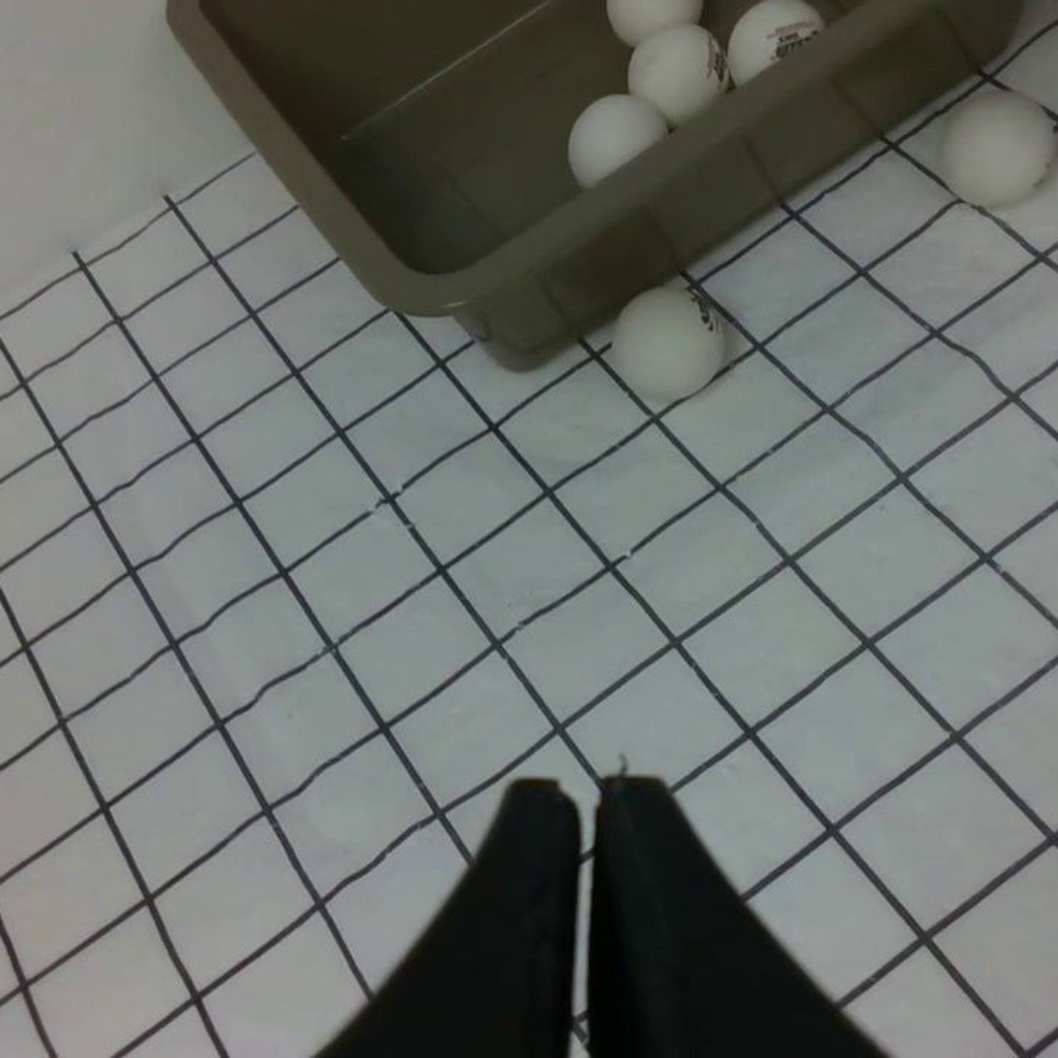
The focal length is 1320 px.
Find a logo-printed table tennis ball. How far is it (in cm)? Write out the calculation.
Position in the image: (616, 127)
Edge pixels: (569, 160), (651, 104)
Apparent size = sqrt((651 - 569)**2 + (160 - 104)**2) = 99 px
Actual size ~ 3.7 cm
Depth = focal length * actual size / apparent size = 1320 * 3.7 / 99 = 49.3 cm
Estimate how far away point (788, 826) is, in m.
0.399
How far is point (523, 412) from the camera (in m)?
0.495
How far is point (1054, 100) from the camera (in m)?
0.506
